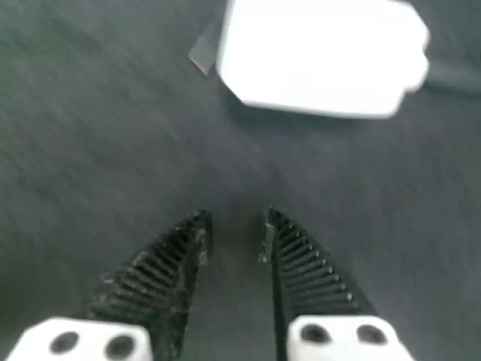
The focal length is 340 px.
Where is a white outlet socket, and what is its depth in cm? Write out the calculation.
Location: (323, 56)
Edge pixels: (216, 59), (428, 59)
Apparent size = 428 − 216 = 212 px
True size ≈ 6.7 cm
Depth = focal length × true size ÷ apparent size = 340 × 6.7 ÷ 212 = 10.7 cm
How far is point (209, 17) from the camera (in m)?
0.105
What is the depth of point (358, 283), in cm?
14.8
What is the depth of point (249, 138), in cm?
12.1
